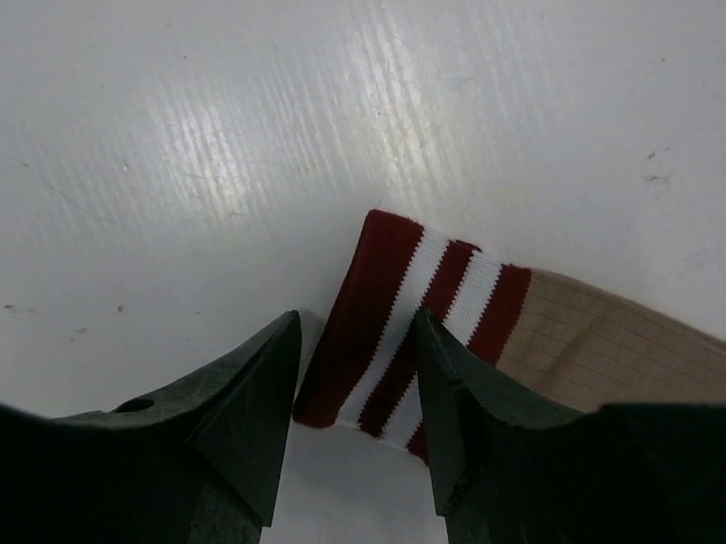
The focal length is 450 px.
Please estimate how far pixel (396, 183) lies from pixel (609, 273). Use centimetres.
The direct distance between pixel (396, 183) and pixel (609, 273) works out to 7.9 cm.

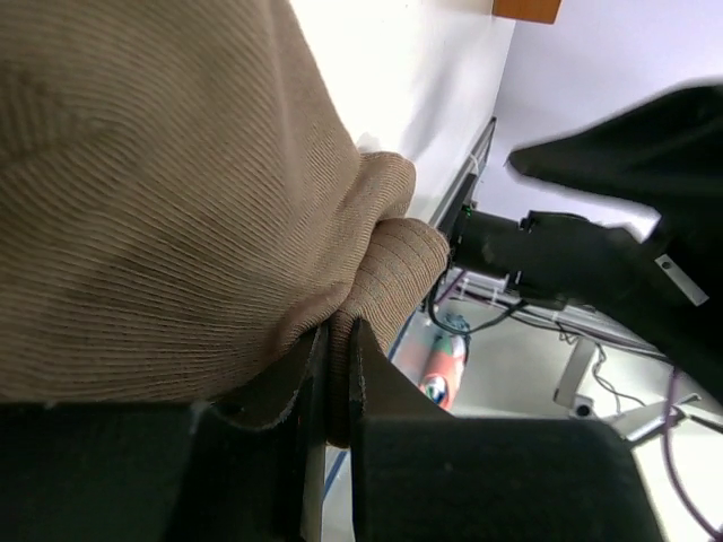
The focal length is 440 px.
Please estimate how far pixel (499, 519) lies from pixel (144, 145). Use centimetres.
The direct distance between pixel (499, 519) and pixel (144, 145) works out to 6.3 cm.

